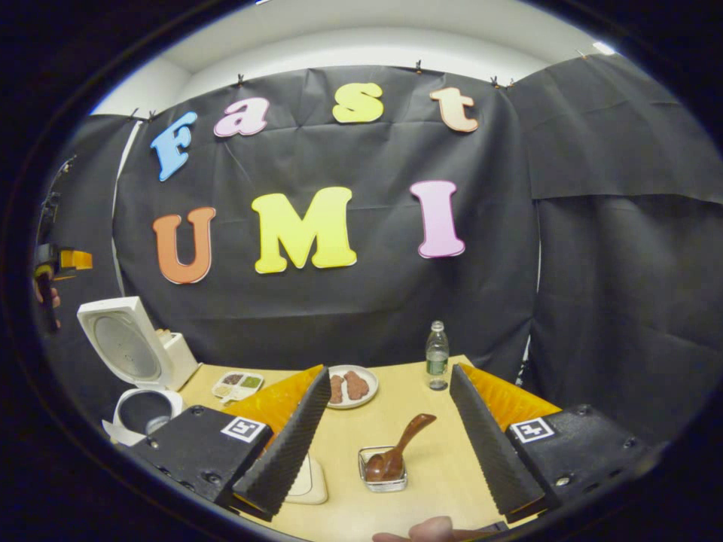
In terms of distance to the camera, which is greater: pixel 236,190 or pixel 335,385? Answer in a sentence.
Checking pixel 236,190 against pixel 335,385, the farther from the camera turns out to be pixel 236,190.
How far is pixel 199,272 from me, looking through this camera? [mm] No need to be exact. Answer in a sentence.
Along the camera's viewing axis, pixel 199,272 is 762mm out.
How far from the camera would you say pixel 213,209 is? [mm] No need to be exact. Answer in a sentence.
The camera's distance to pixel 213,209 comes out to 759mm.
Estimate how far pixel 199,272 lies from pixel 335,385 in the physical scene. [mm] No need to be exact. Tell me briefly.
Straight-line distance, pixel 335,385 to pixel 199,272: 662mm.
